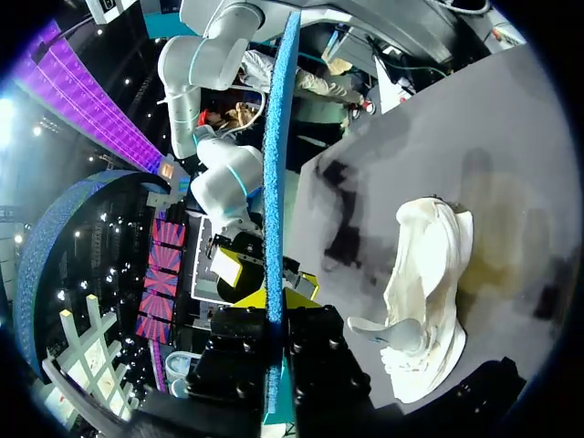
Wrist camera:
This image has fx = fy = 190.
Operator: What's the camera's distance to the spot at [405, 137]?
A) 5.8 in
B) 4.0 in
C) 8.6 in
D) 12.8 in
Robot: D
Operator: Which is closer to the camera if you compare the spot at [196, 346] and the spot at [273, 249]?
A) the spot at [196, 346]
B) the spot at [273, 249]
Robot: B
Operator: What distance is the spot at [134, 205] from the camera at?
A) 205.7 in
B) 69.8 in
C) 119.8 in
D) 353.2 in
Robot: A
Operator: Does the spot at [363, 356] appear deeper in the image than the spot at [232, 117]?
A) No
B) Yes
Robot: A
